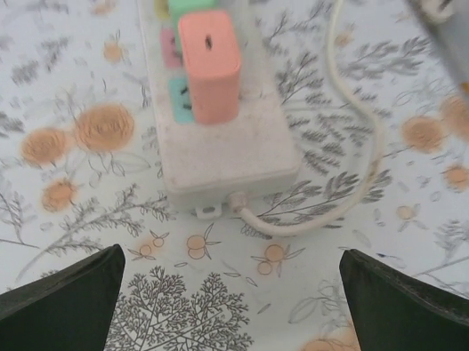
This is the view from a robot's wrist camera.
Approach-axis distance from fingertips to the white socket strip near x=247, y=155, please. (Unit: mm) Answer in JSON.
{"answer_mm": 72}
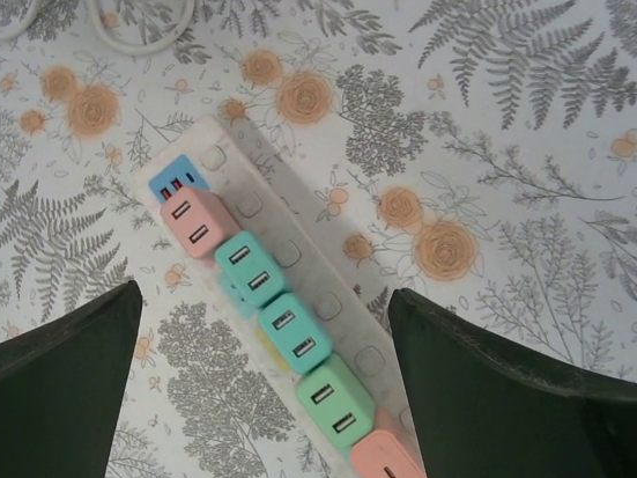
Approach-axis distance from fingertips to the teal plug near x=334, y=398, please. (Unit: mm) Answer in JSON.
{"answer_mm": 6}
